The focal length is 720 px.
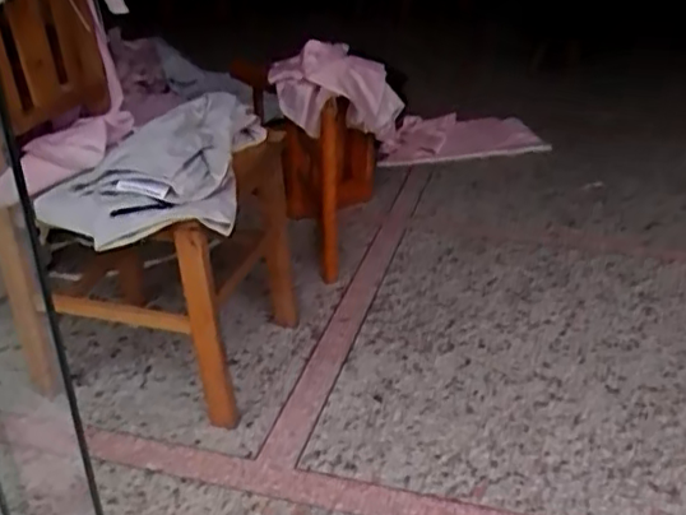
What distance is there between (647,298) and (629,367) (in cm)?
25.9

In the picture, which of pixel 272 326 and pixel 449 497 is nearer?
pixel 449 497

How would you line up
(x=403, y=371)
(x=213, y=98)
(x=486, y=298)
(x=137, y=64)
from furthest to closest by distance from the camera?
1. (x=137, y=64)
2. (x=486, y=298)
3. (x=403, y=371)
4. (x=213, y=98)

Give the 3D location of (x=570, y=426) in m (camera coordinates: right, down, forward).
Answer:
(0.382, 0.284, 1.208)

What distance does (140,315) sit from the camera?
3.804 ft

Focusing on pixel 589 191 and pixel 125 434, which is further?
pixel 589 191

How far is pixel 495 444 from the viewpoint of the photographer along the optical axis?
1188 mm

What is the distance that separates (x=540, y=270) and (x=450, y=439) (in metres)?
0.603

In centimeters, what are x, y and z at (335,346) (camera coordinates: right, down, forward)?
(-1.4, 17.4, 140.9)

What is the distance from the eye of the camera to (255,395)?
130.9 cm

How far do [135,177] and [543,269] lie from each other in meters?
0.997

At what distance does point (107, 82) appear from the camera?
1305mm

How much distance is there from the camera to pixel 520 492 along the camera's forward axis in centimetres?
108.9

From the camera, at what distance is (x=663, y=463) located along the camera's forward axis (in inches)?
44.75

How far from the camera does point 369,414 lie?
1251mm

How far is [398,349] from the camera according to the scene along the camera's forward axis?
1.405 meters

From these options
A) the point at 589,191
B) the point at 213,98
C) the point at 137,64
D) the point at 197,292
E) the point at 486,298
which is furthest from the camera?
the point at 137,64

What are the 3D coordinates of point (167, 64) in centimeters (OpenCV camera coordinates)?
(-67.2, -74.0, 275.6)

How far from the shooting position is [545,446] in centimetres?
116.7

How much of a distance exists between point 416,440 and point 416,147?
3.751 feet

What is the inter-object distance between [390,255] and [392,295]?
17.5cm

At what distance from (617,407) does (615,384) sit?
5.7 centimetres

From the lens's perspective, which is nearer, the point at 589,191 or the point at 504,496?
the point at 504,496
